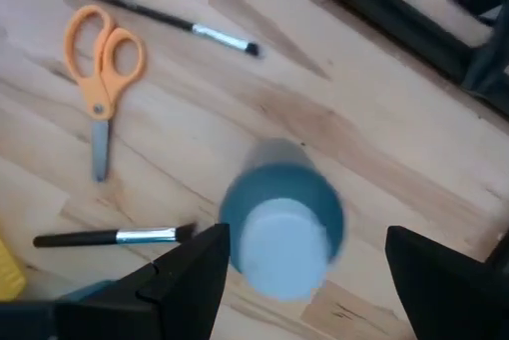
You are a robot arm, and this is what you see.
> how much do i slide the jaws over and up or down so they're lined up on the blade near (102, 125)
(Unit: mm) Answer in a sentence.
In its own frame, the gripper should go toward the blade by 143 mm left and 11 mm up.
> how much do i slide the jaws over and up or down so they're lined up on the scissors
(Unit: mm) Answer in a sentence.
In its own frame, the gripper should go toward the scissors by 140 mm left and 39 mm up.
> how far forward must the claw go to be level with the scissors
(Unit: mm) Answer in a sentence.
For the fingertips to be even with the scissors, the arm must advance 148 mm.
